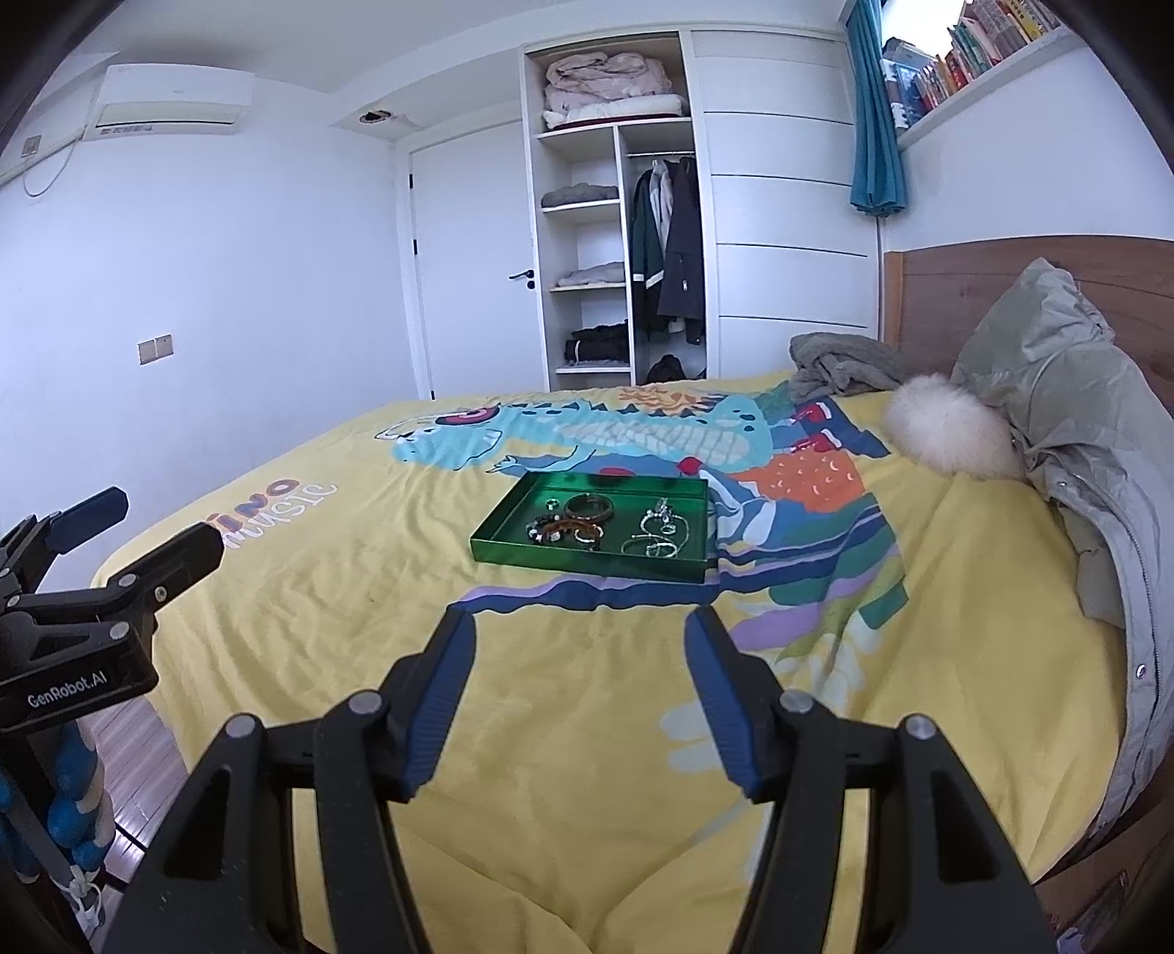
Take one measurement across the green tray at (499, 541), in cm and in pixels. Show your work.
True size ≈ 31.5 cm
Edges: (485, 520), (707, 530)
Apparent size = sqrt((707 - 485)^2 + (530 - 520)^2) = 222 px
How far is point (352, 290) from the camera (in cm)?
215.2
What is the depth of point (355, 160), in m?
1.87
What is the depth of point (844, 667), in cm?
32.8
